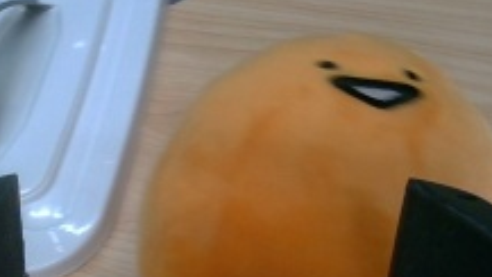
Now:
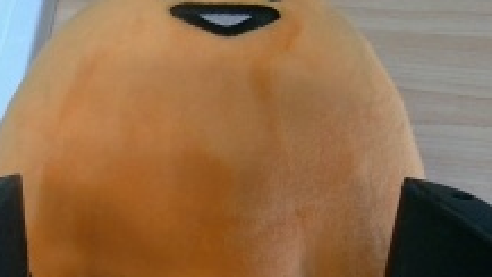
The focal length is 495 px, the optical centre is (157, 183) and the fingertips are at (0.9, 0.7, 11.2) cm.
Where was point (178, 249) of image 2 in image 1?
out of view
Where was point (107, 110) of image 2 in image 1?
[284, 161]
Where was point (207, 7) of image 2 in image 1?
[361, 81]
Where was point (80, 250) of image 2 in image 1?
out of view
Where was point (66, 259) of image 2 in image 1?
out of view
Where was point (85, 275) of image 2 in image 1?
out of view
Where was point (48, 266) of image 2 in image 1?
out of view
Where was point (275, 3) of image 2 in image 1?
[417, 83]
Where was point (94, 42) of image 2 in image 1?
[262, 100]
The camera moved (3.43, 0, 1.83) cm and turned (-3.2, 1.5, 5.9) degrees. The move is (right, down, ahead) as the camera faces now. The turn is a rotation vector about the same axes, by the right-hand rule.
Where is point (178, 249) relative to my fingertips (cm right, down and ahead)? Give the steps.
In image 1: out of view, so can't triangulate
Estimated depth ≈ 9.2 cm
Right of the camera = (x − centre x) × depth / focal length = (178 − 157) × 9.2 / 495 = 0.4 cm
Down from the camera = (y − centre y) × depth / focal length = (249 − 183) × 9.2 / 495 = 1.2 cm
From the fingertips = (right, down, depth) − fingertips = (0.4, 1.2, 9.2) − (0.9, 0.7, 11.2) = (-0.5, 0.5, -2.0) cm
If I closed now, would that point be between the fingertips? yes
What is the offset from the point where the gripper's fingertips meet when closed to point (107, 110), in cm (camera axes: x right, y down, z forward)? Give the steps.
In image 1: (284, 161)
Lens distortion: small
With the camera's turn undone = (284, 161) rotated by (3.2, -1.5, -5.9) degrees = (267, 121)
Shift in x = 267 − 107 = 160 px
Pixels from centre = 267 − 157 = 110 px
Depth = (focal length × move right − pixels from centre × move ahead) / shift = (495 × 3.43 − 110 × 1.83) / 160 = (1697.85 − 201.3) / 160 = 1496.55 / 160 = 9.4 cm
Right of the camera = (x − centre x) × depth / focal length = (107 − 157) × 9.4 / 495 = -0.9 cm
Down from the camera = (y − centre y) × depth / focal length = (110 − 183) × 9.4 / 495 = -1.4 cm
From the fingertips = (right, down, depth) − fingertips = (-0.9, -1.4, 9.4) − (0.9, 0.7, 11.2) = (-1.8, -2.1, -1.8) cm
If I closed now, would that point be between the fingertips? no
